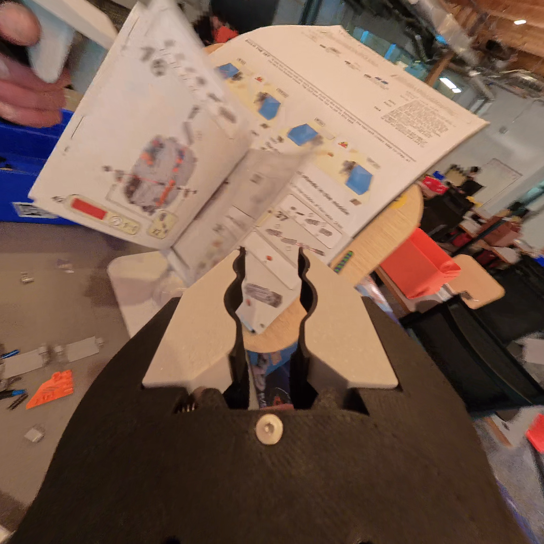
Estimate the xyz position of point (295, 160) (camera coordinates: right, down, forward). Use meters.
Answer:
(0.025, -0.115, 0.236)

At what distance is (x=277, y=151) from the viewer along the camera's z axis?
0.242m

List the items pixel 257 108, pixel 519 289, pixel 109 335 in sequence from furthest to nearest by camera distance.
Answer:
pixel 519 289 > pixel 109 335 > pixel 257 108

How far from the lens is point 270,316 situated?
0.212 metres

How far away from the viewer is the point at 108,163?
15.4 cm

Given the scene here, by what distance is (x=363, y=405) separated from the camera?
0.059m

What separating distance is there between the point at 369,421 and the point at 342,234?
0.182 meters

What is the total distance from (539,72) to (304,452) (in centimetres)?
798.3

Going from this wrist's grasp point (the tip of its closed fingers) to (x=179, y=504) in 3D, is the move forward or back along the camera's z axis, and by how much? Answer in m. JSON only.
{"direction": "back", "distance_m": 0.113}

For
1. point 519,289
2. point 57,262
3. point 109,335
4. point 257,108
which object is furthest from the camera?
point 519,289

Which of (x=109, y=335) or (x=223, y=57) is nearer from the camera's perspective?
(x=223, y=57)

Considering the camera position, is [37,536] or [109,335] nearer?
[37,536]

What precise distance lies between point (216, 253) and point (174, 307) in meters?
0.150

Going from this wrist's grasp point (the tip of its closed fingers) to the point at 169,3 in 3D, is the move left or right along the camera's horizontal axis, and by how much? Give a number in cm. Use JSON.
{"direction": "left", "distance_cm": 5.9}

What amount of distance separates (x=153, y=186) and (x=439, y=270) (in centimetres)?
157.8

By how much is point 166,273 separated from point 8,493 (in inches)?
11.33

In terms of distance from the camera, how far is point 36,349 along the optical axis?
0.911ft

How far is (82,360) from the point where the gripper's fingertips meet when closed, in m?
0.304

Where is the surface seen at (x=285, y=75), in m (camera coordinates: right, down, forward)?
(0.015, -0.229, 0.265)

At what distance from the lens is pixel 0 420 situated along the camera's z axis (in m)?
0.233

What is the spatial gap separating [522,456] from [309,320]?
3266 mm

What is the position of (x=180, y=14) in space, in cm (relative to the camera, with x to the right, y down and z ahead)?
(-5.5, -15.3, 13.6)

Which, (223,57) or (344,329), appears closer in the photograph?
(344,329)

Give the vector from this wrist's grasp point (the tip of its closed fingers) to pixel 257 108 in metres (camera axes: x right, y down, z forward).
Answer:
(-0.017, -0.170, 0.105)

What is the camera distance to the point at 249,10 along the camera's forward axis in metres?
4.635

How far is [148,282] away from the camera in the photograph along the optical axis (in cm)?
38.5

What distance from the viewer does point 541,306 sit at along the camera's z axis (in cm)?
170.6
